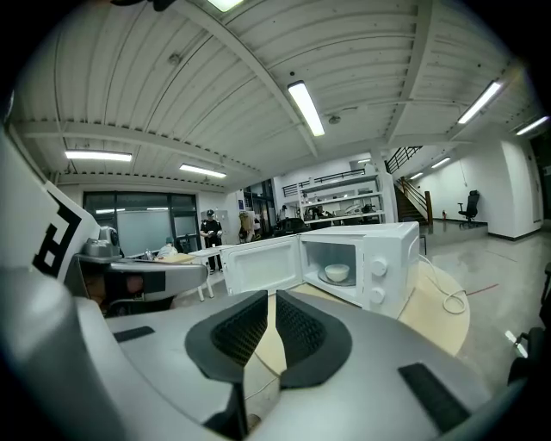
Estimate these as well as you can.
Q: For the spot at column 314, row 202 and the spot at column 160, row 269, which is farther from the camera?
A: The spot at column 314, row 202, by depth.
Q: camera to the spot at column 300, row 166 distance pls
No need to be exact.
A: Depth: 3.7 m.
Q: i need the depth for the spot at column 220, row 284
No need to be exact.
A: The spot at column 220, row 284 sits about 2.5 m away.
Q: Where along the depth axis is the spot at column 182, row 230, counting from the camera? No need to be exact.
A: Roughly 3.9 m from the viewpoint.
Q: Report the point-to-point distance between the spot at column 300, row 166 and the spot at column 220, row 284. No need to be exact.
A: Around 3.8 m.
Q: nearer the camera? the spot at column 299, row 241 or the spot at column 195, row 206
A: Pretty sure it's the spot at column 299, row 241.
